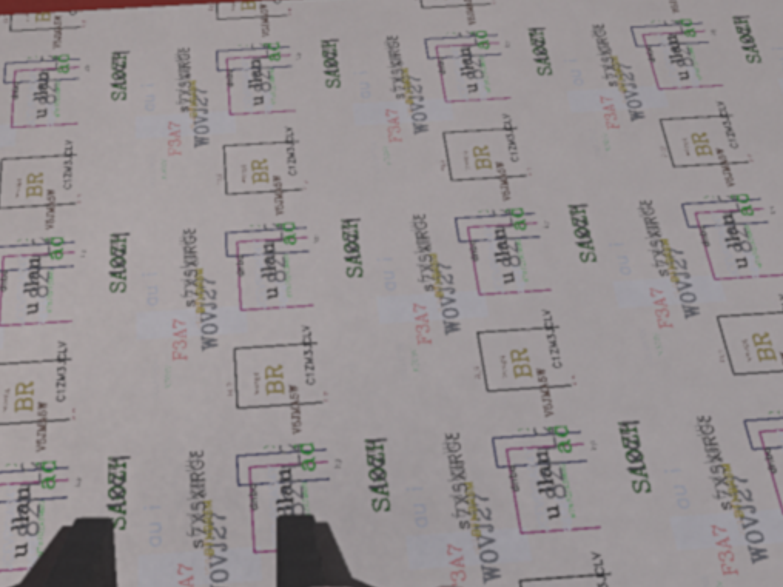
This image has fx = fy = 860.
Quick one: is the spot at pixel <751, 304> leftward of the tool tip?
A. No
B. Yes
A.
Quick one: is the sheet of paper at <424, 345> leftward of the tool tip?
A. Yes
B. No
B.
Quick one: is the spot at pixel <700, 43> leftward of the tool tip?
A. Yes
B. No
B.
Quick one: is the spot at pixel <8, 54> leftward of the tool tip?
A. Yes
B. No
A.
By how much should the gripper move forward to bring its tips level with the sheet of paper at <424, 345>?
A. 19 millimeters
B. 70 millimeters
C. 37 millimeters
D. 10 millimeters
B.
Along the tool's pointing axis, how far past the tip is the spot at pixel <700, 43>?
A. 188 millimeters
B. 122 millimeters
B.
